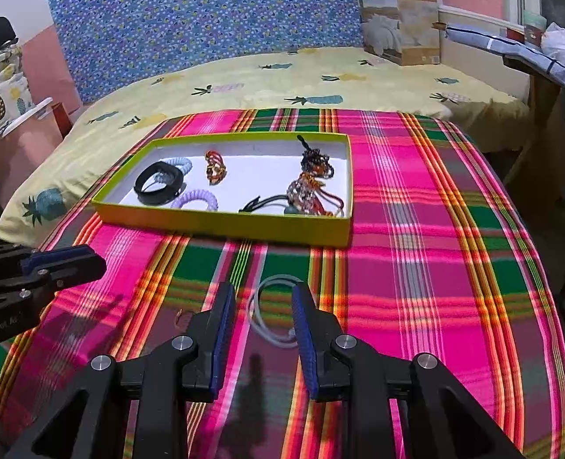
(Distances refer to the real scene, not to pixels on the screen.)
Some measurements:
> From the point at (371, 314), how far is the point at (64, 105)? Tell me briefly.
Straight line: 166.4cm.
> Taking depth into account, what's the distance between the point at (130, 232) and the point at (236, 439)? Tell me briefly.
22.8cm
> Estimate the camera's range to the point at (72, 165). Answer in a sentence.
I'd say 56.0cm.
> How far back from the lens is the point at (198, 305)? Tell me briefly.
Looks like 19.4cm.
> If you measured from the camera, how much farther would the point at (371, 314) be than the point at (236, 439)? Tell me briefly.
Close to 5.7cm.
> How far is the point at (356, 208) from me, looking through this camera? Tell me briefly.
Close to 25.7cm.
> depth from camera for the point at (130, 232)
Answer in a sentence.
I'd say 25.8cm.
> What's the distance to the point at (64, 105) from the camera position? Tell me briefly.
Approximately 100.1cm.
